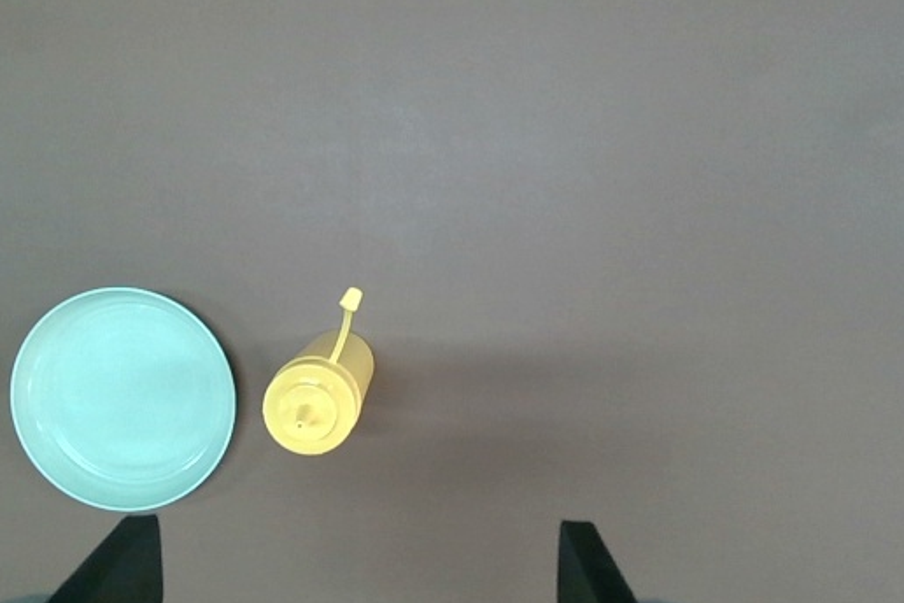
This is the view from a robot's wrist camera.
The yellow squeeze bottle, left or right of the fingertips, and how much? For the yellow squeeze bottle: 48 millimetres to the left.
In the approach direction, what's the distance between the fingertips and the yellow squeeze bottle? I'd say 270 millimetres.
